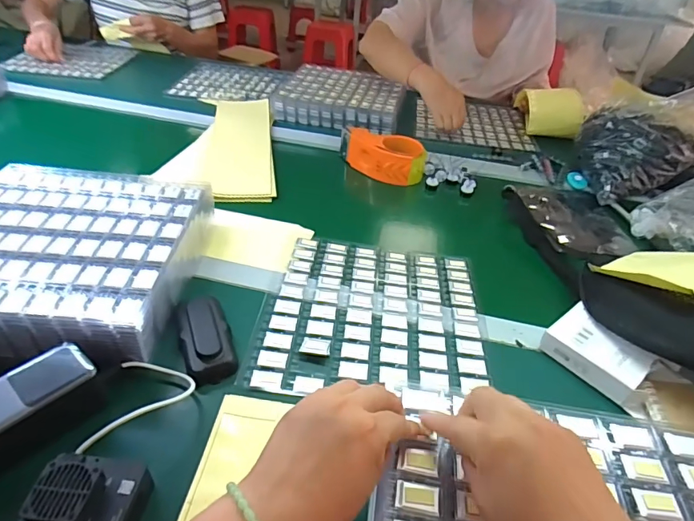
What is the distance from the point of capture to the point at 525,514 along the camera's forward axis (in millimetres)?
247

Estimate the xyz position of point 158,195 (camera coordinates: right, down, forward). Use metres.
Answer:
(-0.244, -0.084, 0.575)

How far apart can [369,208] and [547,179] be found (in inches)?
13.28

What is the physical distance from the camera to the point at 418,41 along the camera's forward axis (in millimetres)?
1127

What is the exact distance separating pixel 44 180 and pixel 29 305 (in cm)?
23.5

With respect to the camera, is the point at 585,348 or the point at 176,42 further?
the point at 176,42

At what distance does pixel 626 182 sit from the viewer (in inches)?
30.26

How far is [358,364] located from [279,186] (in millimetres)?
454

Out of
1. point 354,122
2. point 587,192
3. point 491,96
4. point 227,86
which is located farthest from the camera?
point 491,96

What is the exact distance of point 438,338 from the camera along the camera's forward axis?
51.0 cm

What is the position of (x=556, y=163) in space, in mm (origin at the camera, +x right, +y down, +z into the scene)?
(410, -188, 871)

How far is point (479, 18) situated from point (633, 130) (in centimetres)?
54.2

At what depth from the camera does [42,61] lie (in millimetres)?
1068

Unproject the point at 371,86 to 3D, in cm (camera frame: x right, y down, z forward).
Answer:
(5.7, -40.0, 102.8)

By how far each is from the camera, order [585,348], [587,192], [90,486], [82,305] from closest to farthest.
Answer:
1. [90,486]
2. [82,305]
3. [585,348]
4. [587,192]

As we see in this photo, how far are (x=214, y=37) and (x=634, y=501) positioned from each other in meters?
1.687

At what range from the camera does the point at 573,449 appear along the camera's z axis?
0.890 ft

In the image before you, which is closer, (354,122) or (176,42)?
(354,122)

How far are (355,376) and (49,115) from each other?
101.2 centimetres

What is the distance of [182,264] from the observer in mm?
518

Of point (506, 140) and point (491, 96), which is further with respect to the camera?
point (491, 96)

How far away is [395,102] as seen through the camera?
3.116ft

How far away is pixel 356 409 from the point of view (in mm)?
286
